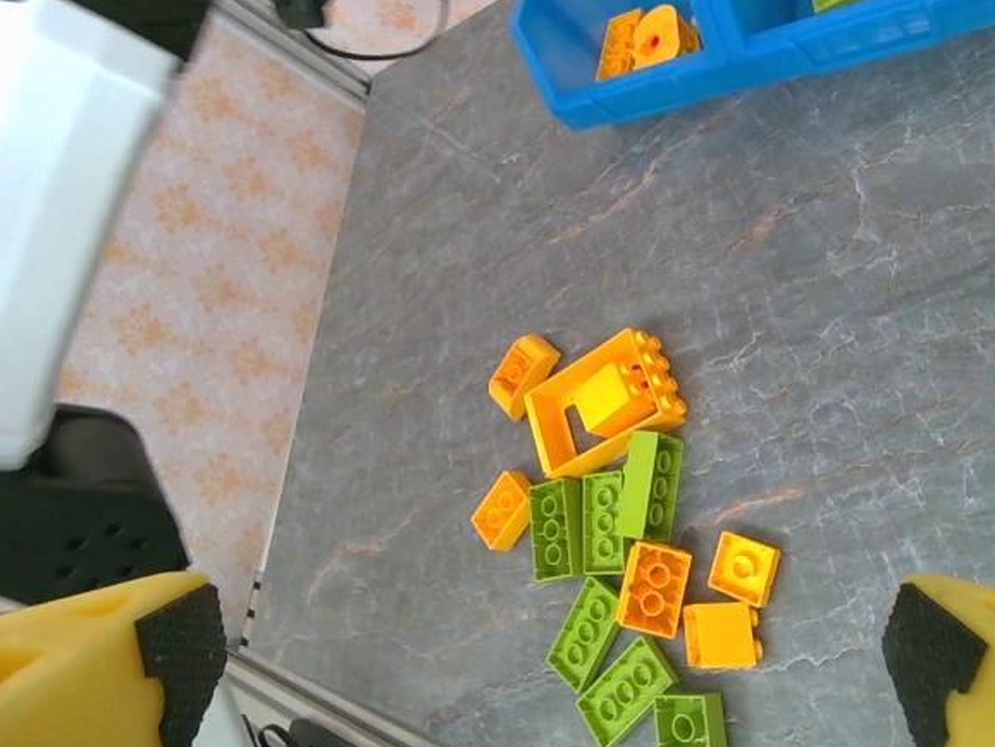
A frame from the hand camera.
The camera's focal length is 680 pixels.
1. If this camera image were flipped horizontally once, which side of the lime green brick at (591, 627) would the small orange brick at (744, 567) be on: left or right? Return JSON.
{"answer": "left"}
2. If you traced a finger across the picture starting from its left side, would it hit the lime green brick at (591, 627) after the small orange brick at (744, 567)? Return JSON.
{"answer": "no"}
